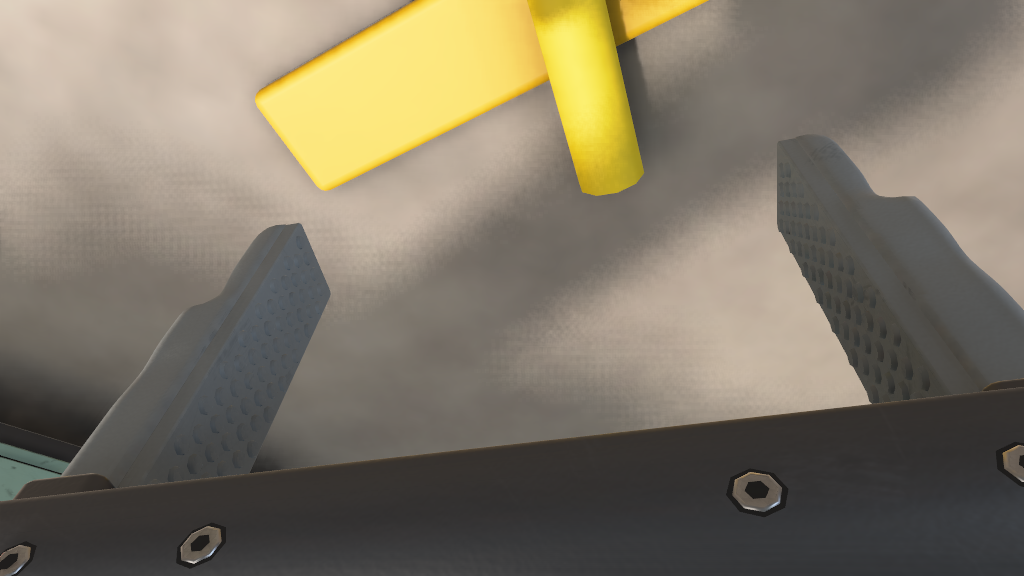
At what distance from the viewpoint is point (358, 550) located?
0.201 feet

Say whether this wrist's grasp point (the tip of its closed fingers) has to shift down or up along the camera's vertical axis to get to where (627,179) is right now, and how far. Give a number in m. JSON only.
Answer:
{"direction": "up", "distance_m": 0.036}

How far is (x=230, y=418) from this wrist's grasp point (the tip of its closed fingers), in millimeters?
72

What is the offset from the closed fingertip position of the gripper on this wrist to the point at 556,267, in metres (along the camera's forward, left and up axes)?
(0.249, -0.021, -0.002)

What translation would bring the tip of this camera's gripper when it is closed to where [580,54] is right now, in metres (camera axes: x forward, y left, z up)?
(0.136, -0.023, 0.082)

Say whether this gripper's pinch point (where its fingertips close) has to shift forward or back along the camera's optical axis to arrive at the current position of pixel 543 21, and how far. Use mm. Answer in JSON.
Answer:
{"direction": "forward", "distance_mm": 133}

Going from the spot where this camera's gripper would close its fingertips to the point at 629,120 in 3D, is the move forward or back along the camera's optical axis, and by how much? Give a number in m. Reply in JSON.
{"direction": "forward", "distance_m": 0.162}

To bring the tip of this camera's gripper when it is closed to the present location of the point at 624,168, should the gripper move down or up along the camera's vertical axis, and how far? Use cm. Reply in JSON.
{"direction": "up", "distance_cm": 4.0}

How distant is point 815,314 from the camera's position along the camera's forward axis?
0.412 m

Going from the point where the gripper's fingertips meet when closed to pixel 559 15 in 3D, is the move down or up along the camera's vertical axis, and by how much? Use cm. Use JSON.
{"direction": "up", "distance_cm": 9.5}

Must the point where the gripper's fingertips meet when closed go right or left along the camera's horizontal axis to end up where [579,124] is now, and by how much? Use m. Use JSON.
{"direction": "right", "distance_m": 0.025}

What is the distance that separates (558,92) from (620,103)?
2.8 cm

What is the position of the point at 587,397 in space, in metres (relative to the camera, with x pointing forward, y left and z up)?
(0.458, -0.050, -0.072)

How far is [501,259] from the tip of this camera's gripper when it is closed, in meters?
0.247

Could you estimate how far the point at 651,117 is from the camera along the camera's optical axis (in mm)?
347

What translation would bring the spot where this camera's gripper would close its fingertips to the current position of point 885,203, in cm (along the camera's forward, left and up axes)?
(-4.1, -5.4, -0.1)

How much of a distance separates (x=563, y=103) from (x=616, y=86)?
24mm

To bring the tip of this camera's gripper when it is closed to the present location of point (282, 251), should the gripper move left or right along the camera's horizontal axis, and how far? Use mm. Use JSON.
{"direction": "left", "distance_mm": 52}

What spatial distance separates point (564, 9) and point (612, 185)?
0.266 feet

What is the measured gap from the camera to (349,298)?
1.377 ft
